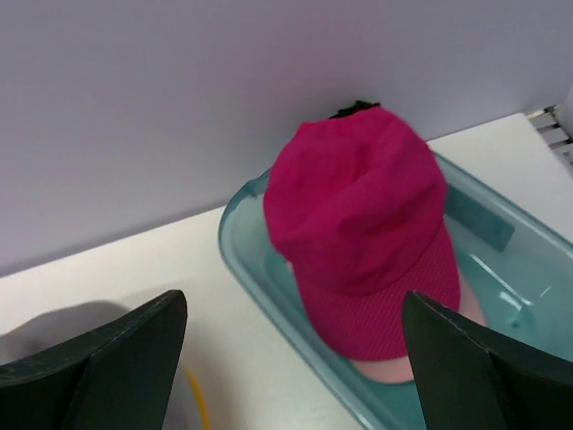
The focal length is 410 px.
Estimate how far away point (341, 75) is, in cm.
43.6
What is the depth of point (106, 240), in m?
0.580
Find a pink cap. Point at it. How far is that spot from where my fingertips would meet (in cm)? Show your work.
Where the fingertips would meet: pixel (285, 293), depth ≈ 14.9 cm
Pink cap: pixel (354, 199), depth ≈ 34.6 cm
Forward = object depth - fingertip depth = 34.6 - 14.9 = 19.7 cm
Right of the fingertips ≈ 5.4 cm
Down from the fingertips ≈ -5.5 cm
Total distance = sqrt(forward^2 + right^2 + down^2) = sqrt(19.7^2 + 5.4^2 + (-5.5)^2) = 21.2 cm
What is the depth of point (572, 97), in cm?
54.0
